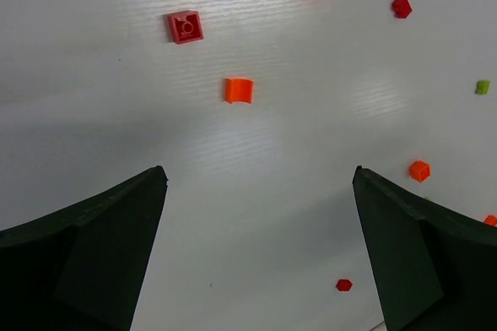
If rows were numbered upward starting from the bottom edge, which of the lime-green brick located at (483, 86) or the red lego located at (402, 8) would be in a lower-numbered row? the lime-green brick
If a hook dragged the lime-green brick located at (483, 86) horizontally until it reached the nearer side edge of the picture, would it move right or left? right
A person stands in front of the camera, facing it. Which of their hands, left or right, is nearer to the red lego located at (402, 8)? left
If the red lego located at (402, 8) were moved to the opposite side of the gripper, would it then be to the left of the gripper from the camera's view? yes
If I widen the canvas only on the side where the lime-green brick located at (483, 86) lies relative to the gripper, do I extend the right or left edge? right
